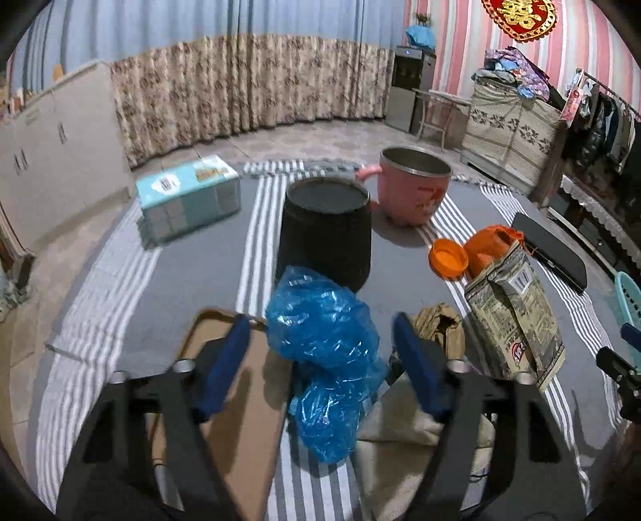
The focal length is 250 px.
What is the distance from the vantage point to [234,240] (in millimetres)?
225

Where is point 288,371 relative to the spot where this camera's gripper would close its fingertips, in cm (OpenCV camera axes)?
(-1.9, 3.5, 0.6)

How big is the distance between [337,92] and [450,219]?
252.6cm

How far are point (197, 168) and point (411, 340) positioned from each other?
0.263m

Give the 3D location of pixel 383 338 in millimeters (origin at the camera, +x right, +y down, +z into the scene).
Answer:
(43, 57, 159)

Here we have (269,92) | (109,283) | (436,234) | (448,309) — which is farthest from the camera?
(269,92)

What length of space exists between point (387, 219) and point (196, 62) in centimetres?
205.6

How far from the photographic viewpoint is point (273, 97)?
6.249ft

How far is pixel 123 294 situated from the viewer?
161mm

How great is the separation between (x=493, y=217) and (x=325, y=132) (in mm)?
2092

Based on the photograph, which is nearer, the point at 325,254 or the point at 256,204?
the point at 325,254

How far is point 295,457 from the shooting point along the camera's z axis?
10.0cm

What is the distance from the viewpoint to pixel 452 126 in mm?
2045

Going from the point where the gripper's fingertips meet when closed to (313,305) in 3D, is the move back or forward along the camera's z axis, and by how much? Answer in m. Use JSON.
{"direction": "back", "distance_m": 0.025}

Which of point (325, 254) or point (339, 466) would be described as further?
point (325, 254)

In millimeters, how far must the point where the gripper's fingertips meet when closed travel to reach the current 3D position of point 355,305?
28

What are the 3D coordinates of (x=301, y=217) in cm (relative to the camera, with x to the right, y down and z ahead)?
(-1.1, -2.2, 14.3)

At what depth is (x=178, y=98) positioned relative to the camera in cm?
142.3

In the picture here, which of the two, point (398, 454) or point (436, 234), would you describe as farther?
point (436, 234)

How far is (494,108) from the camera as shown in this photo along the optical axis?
1355 millimetres

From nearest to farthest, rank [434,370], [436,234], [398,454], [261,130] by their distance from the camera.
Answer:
[434,370]
[398,454]
[436,234]
[261,130]

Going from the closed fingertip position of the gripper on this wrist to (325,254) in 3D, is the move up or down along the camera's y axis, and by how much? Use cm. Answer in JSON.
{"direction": "up", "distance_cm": 3.5}

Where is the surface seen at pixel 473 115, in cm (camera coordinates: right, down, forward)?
(131.1, -119.0, 157.2)

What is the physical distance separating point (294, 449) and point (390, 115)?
9.926 feet

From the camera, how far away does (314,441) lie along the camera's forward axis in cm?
8.4

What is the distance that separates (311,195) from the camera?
0.496 ft

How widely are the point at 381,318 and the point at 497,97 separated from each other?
2188 mm
